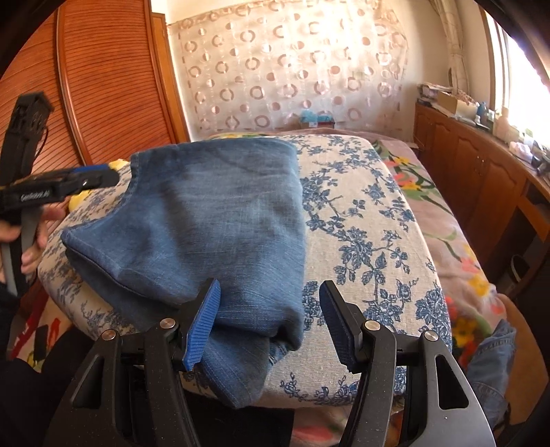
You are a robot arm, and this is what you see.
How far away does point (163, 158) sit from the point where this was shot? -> roughly 28.0 centimeters
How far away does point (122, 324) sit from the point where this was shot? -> roughly 14.2 centimeters
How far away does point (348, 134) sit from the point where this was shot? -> roughly 117.7 centimeters
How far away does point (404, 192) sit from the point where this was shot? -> roughly 68.7 centimeters
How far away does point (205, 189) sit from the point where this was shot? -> roughly 22.6 centimeters
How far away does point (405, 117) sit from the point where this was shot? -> roughly 152.8 centimeters
